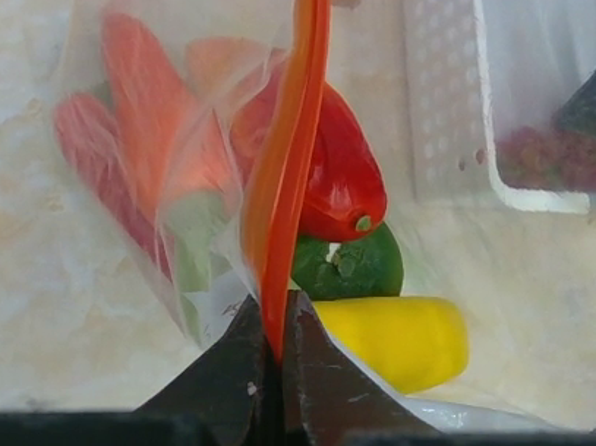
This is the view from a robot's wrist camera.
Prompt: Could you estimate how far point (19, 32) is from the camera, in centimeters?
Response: Estimated at 32.2 centimeters.

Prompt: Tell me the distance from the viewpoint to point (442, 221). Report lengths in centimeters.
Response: Roughly 40.5 centimeters.

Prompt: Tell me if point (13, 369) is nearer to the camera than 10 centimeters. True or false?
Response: False.

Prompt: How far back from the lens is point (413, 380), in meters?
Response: I'd say 0.257 meters.

